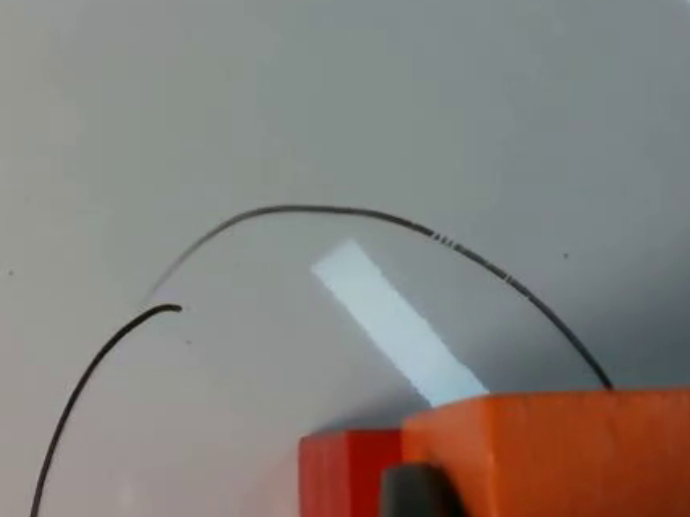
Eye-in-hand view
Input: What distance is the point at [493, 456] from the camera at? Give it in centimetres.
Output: about 10.8 centimetres
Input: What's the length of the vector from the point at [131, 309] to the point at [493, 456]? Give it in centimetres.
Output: about 11.5 centimetres
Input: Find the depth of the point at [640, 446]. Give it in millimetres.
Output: about 110 millimetres
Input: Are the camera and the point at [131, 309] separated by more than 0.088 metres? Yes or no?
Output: yes
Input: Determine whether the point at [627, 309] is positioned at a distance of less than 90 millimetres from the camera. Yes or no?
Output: no
